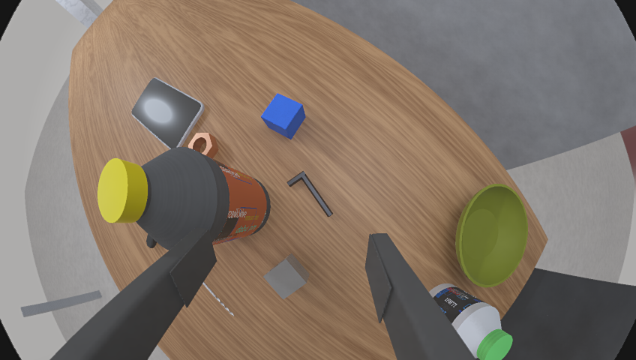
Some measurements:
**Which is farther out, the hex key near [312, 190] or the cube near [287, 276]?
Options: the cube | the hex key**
the hex key

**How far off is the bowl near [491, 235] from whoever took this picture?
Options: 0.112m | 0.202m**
0.202m

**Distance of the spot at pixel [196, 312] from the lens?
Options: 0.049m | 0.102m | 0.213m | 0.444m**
0.213m

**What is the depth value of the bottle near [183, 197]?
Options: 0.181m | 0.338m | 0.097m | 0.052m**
0.097m

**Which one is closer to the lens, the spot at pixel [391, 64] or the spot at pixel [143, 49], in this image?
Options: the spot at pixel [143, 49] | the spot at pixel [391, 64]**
the spot at pixel [391, 64]

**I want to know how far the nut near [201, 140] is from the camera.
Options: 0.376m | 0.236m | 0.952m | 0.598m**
0.236m

